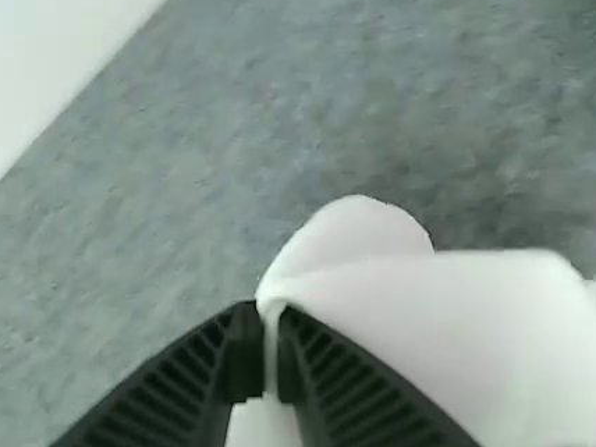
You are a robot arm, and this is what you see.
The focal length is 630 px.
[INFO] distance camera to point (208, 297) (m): 0.338
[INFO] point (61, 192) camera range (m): 0.399
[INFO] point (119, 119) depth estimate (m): 0.409
